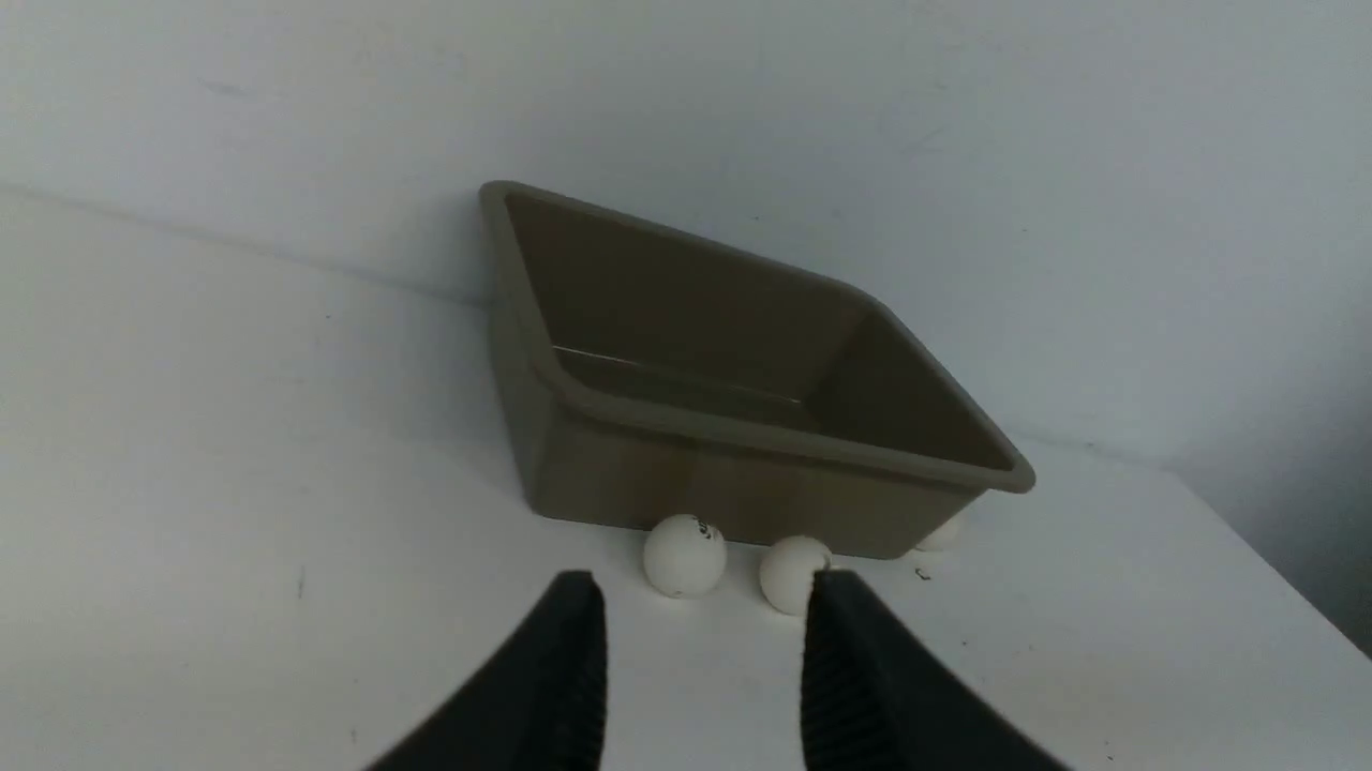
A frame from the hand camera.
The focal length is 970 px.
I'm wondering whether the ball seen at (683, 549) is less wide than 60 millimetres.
Yes.
